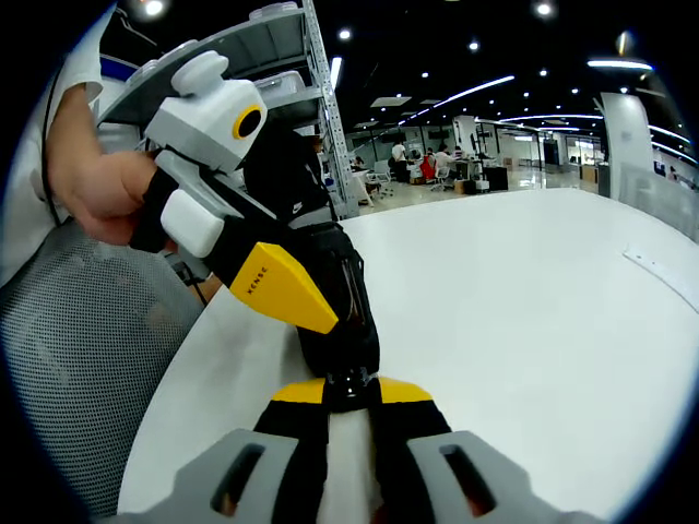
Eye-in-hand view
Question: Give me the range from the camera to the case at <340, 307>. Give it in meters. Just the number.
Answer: 0.120

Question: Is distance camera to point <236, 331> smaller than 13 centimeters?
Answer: No.

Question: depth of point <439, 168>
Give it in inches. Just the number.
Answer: 169.0

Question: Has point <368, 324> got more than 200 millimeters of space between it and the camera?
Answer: No.

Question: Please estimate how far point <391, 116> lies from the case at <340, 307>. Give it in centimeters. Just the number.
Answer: 654.4

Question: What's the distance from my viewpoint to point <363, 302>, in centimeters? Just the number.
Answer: 12.5

